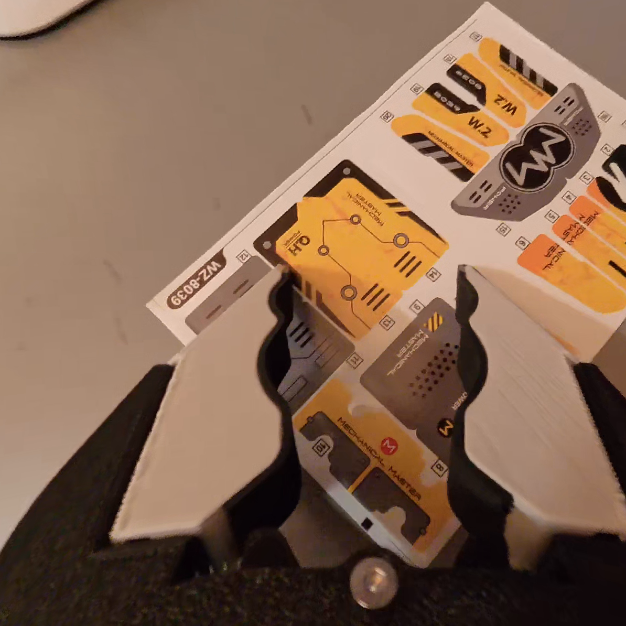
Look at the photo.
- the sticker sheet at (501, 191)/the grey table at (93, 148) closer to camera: The sticker sheet
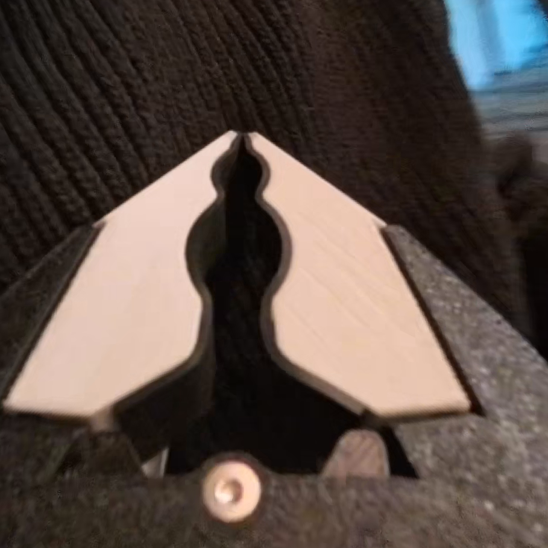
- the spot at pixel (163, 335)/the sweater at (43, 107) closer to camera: The spot at pixel (163, 335)
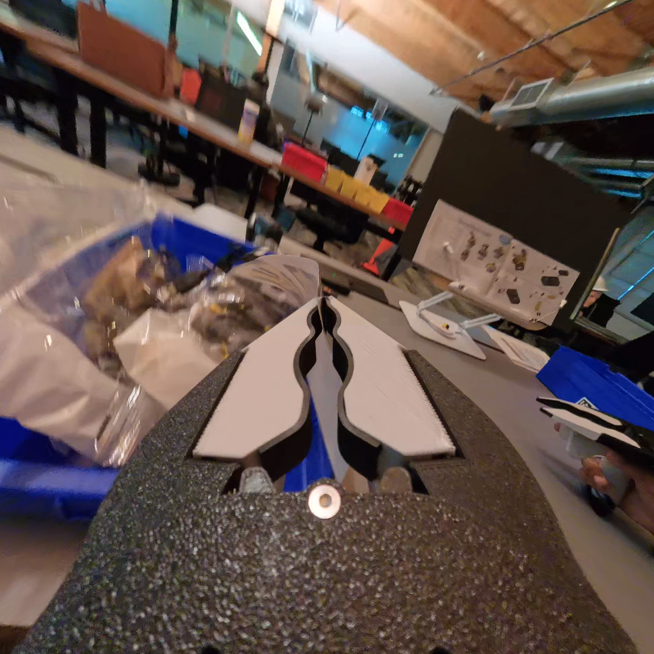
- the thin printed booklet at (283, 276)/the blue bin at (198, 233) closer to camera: The thin printed booklet
